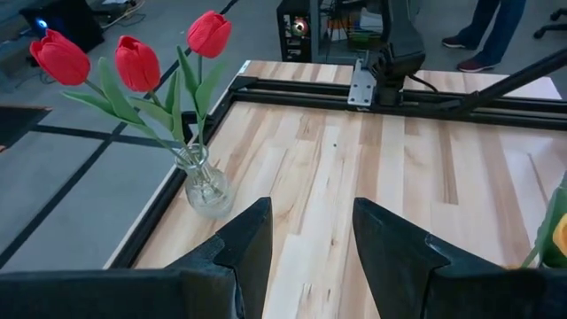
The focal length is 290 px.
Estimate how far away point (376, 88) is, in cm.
62.4
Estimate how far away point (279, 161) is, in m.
0.569
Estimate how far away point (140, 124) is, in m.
0.339
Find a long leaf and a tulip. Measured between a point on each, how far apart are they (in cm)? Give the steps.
Long leaf: pixel (205, 89), depth ≈ 32.9 cm
Tulip: pixel (62, 58), depth ≈ 25.4 cm
Gap in the image plane ≈ 10.8 cm
Depth gap = 32.9 - 25.4 = 7.5 cm
Straight-line distance = √(gap in the image plane² + depth gap²) = √(10.8² + 7.5²) = 13.1 cm
